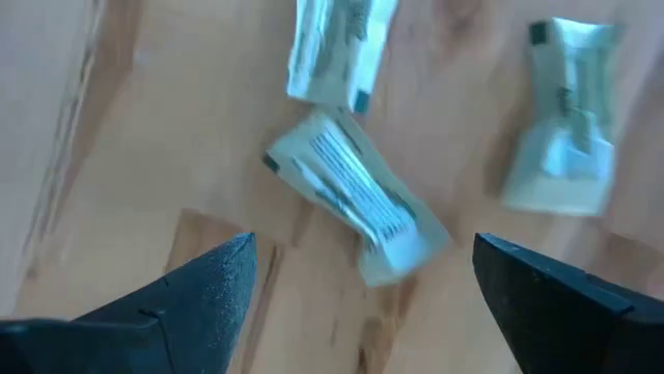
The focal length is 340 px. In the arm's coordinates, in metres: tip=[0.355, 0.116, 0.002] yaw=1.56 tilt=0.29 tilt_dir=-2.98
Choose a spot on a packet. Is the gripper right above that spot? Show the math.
Packet: pixel (324, 157)
Spot straight below the gripper: (367, 243)
Gap right in the picture ~ -0.015 m
Gap up in the picture ~ 0.029 m
Picture right, in the arm's axes = (cos(yaw), sin(yaw)) = (cos(1.56), sin(1.56)) = (0.011, 1.000)
Picture up, in the arm's axes = (-sin(yaw), cos(yaw)) = (-1.000, 0.011)
Move = gap right * picture right + gap up * picture up = -0.015 * (0.011, 1.000) + 0.029 * (-1.000, 0.011) = (-0.029, -0.015) m
New position = tip + move = (0.355, 0.116) + (-0.029, -0.015) = (0.326, 0.101) m
Distance to move = sqrt((-0.029)**2 + (-0.015)**2) = 0.033 m
Lined up (within 0.02 m)? 0.033 >= 0.02, so no
